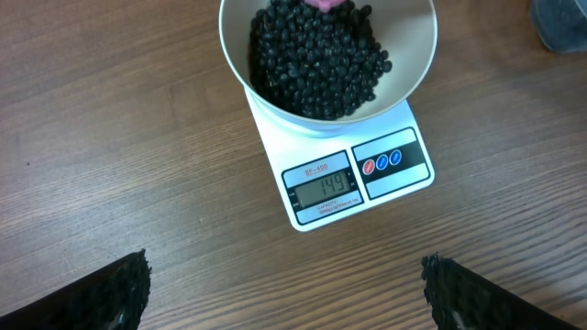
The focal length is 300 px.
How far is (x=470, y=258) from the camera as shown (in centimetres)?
29.9

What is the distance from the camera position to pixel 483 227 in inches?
12.01

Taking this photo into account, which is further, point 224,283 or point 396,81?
point 224,283

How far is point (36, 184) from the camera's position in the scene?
0.301 metres

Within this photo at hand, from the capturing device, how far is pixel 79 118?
31.5 cm

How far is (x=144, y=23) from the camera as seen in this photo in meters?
0.336

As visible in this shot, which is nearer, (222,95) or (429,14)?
(429,14)

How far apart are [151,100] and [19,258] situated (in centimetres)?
20.1

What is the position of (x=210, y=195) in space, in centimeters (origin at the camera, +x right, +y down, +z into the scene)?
(-8.5, 3.0, 30.4)

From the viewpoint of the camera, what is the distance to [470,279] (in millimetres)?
78

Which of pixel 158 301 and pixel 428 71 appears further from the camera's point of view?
pixel 428 71

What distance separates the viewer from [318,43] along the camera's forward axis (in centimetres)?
27.2

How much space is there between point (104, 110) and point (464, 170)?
1.282ft

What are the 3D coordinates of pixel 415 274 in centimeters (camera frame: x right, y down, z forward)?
(12.0, 10.8, 29.5)

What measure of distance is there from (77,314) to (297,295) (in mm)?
247

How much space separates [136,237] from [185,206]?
0.057 meters

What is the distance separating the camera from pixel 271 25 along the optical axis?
0.271 meters

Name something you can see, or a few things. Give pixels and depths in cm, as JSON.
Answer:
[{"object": "round white bowl", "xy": [415, 50], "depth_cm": 24.6}, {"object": "grey display", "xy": [320, 186], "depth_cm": 28.9}, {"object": "flat white rectangular digital scale", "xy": [331, 217], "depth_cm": 28.7}]
